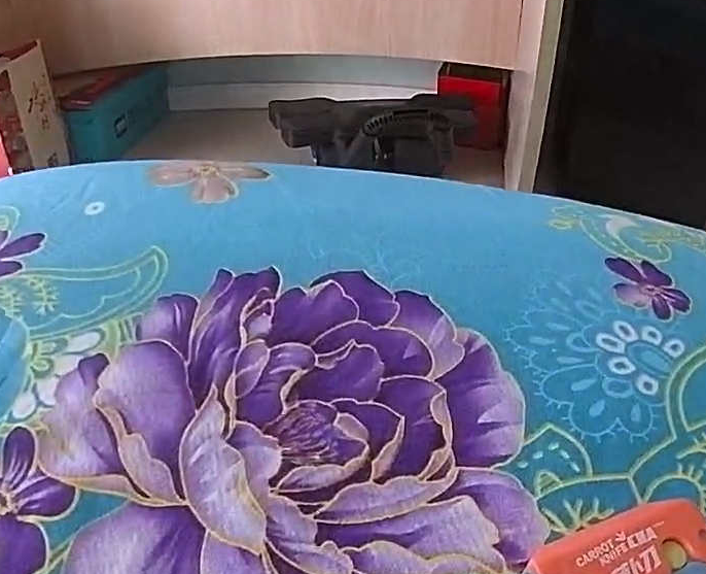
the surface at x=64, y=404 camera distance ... 0.24m
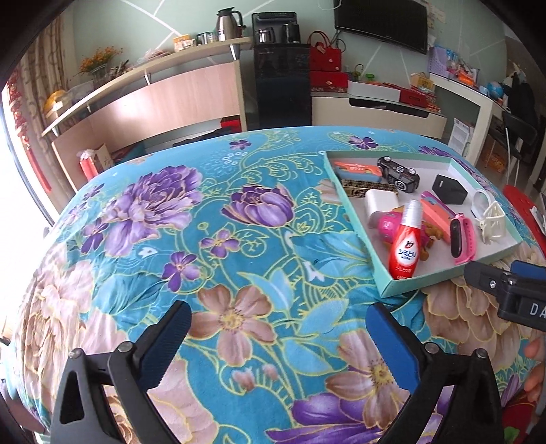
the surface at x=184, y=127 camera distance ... 1.36m
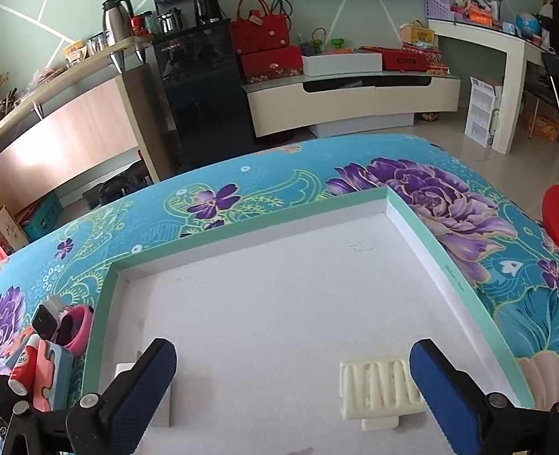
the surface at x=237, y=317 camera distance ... 0.21m
